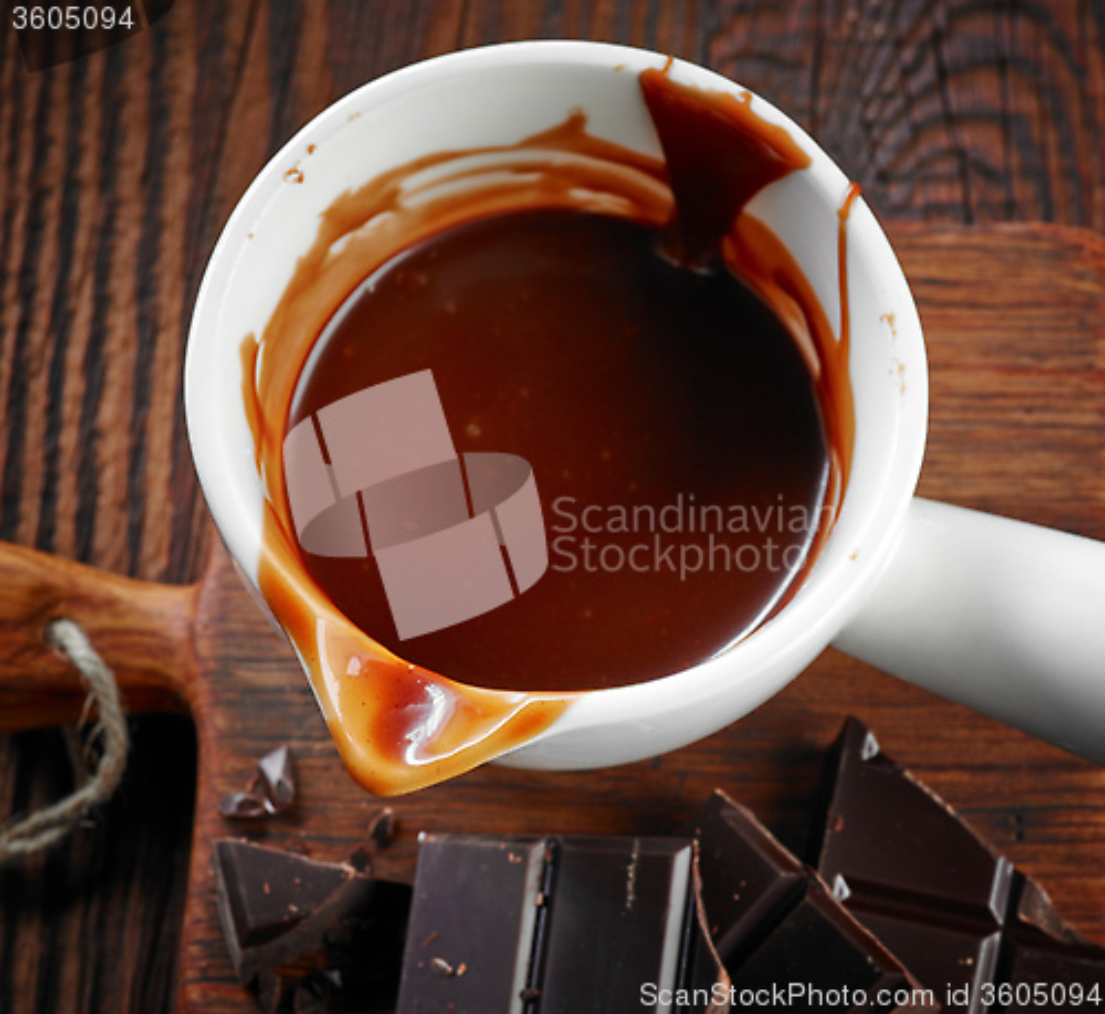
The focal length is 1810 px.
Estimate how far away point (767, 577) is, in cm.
23.6
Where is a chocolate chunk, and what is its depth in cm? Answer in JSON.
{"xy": [310, 926], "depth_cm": 25.8}
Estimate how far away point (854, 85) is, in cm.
31.2
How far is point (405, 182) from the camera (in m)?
0.242
